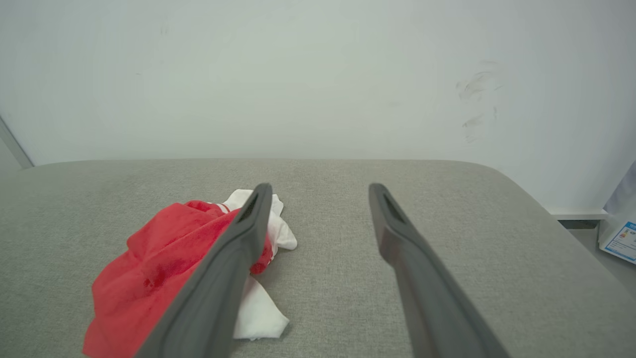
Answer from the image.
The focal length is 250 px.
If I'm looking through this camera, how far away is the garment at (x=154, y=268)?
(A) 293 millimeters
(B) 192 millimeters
B
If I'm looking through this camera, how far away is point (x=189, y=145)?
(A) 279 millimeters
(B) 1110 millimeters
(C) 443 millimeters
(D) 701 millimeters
D
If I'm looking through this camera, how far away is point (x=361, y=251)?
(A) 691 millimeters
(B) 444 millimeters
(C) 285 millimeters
C
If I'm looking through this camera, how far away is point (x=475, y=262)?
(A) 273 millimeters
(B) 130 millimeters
A
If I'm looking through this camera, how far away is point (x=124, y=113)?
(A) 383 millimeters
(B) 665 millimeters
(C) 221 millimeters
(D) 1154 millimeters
B
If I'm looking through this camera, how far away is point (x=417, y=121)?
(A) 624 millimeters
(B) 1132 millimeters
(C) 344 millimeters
A
